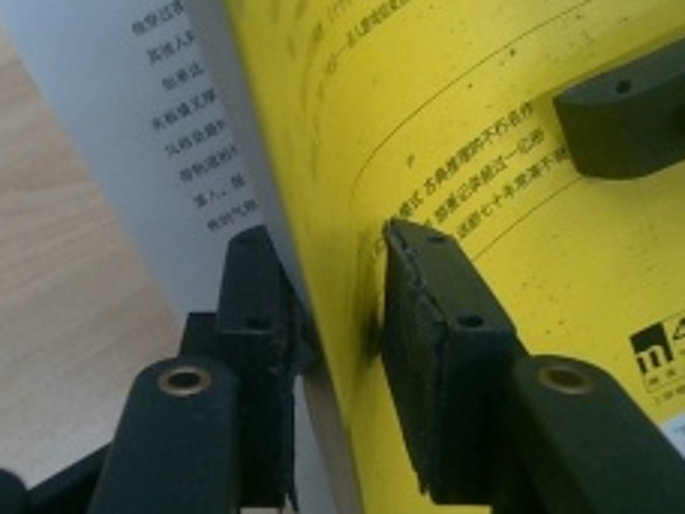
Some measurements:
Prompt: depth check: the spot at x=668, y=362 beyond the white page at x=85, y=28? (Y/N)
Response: Y.

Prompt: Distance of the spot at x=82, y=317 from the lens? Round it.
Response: Looks like 21 centimeters.

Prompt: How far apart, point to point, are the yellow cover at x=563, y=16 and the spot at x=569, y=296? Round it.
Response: Roughly 6 centimeters.

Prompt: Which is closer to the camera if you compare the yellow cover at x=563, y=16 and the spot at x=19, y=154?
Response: That's the yellow cover at x=563, y=16.

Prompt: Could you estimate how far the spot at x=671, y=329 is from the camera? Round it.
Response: It's 16 centimeters away.

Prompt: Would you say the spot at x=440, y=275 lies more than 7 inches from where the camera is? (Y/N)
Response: N.

